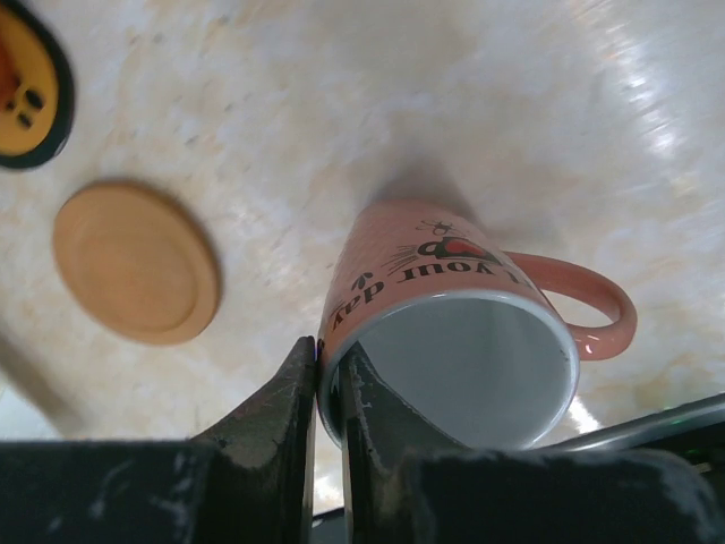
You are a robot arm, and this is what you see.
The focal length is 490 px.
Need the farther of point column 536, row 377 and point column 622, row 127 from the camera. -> point column 622, row 127
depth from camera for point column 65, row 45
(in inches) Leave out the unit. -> 7.8
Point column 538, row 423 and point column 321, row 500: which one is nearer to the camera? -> point column 538, row 423
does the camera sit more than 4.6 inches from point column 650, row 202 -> Yes
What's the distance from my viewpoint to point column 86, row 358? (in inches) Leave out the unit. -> 11.2
